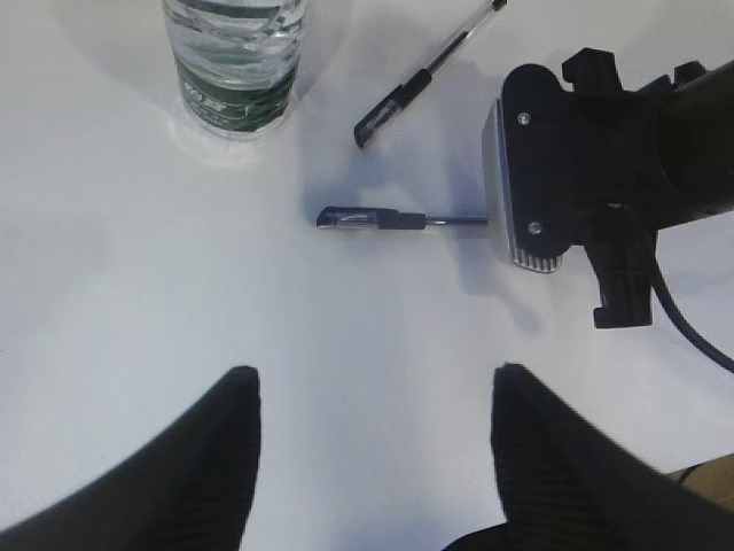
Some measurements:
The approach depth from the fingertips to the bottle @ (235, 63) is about 15.4 centimeters.
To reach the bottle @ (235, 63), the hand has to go left.
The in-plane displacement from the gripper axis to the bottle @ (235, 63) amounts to 6.0 centimeters left and 6.3 centimeters up.
